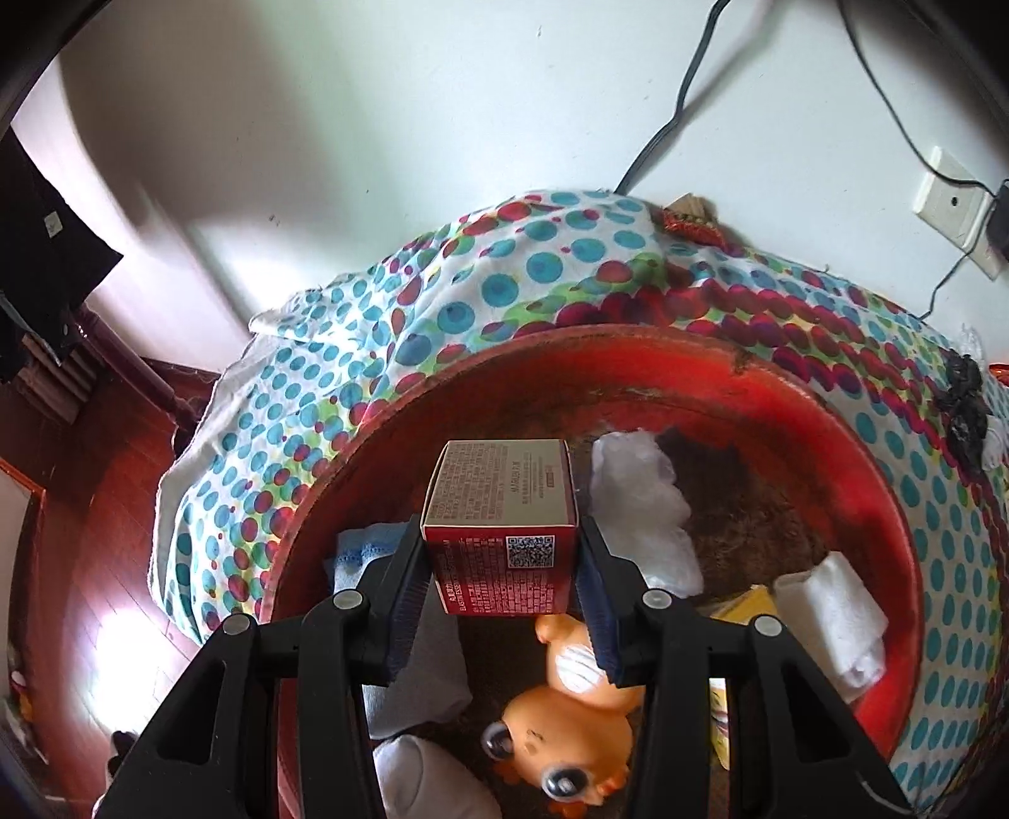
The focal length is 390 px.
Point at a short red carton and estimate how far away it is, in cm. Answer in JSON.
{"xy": [499, 524], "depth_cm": 10.2}
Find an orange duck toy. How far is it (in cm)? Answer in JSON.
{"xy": [565, 738], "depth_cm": 9.6}
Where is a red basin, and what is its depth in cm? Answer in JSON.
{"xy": [576, 382], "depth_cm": 20.7}
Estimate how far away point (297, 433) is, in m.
0.344
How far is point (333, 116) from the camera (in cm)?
27.3
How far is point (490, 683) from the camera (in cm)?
14.4
